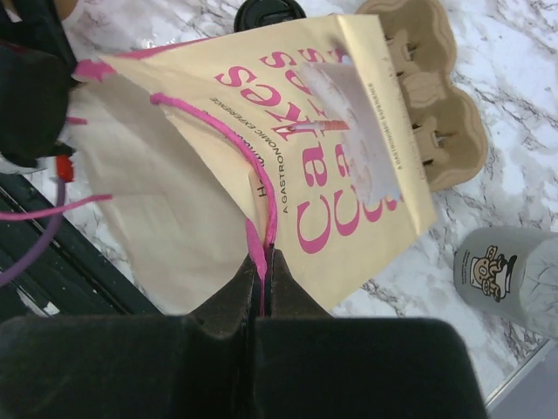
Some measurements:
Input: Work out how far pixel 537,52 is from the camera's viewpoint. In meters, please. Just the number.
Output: 0.429
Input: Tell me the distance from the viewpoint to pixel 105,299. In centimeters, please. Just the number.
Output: 41.3
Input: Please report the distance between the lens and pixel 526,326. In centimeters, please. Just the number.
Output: 32.5
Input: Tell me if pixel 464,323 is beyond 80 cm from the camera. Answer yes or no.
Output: no
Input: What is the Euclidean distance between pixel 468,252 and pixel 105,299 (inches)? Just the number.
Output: 17.2
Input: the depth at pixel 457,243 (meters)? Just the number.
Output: 0.426
